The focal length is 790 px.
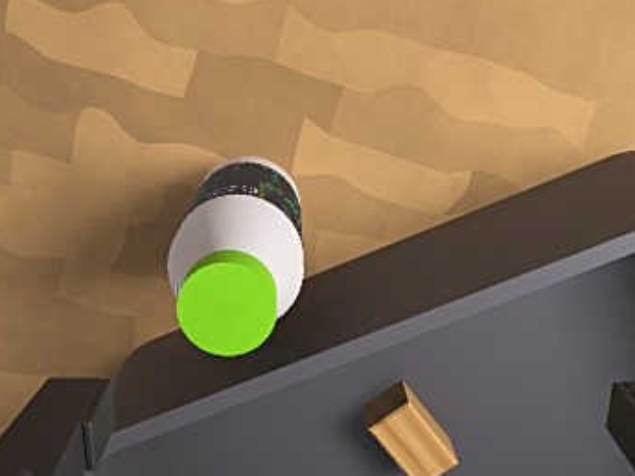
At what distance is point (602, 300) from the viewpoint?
37.6 cm

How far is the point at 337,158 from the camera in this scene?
357mm

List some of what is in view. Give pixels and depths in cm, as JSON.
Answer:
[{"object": "bin", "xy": [521, 414], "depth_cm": 39.1}, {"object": "bottle", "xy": [238, 256], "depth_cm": 24.0}, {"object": "block", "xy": [409, 434], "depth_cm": 36.4}]

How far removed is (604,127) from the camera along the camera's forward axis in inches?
14.07

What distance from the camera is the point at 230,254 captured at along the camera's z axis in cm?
24.1

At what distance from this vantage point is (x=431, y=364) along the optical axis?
0.38 m
